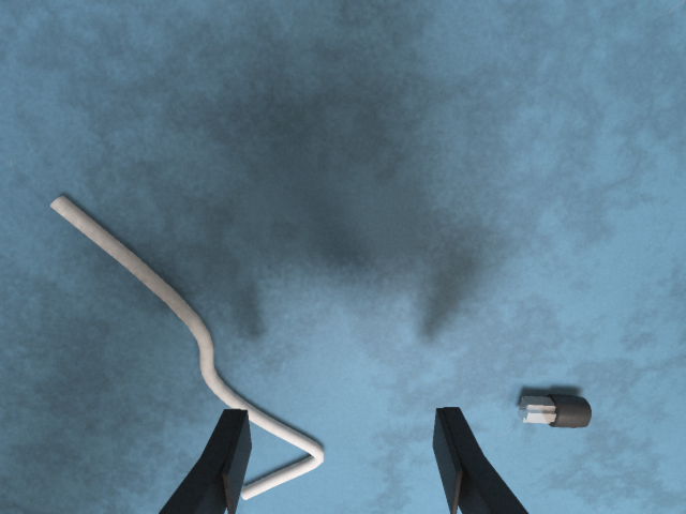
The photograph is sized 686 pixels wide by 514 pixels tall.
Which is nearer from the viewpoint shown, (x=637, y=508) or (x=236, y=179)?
(x=236, y=179)

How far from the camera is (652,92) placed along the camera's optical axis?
0.522ft

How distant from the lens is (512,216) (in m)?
0.177

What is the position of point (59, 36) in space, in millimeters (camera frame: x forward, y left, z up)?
(149, 107, 83)

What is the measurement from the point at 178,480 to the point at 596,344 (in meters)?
0.245

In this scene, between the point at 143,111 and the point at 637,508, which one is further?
the point at 637,508

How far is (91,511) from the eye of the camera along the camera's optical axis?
241 mm

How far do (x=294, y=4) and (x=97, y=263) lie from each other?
140 mm

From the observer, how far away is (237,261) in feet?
0.601

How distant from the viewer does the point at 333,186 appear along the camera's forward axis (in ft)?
0.562

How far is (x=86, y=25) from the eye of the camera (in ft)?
0.484

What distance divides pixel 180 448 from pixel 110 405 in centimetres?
4.5

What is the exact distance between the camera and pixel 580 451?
9.04 inches

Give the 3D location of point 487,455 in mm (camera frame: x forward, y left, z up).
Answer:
(230, -84, -115)

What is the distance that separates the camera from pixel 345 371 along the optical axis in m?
0.206

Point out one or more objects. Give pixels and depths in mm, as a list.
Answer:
- plug (555, 410): 204 mm

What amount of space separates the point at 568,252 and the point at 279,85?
14.8 cm

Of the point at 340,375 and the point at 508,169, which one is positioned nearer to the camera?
the point at 508,169
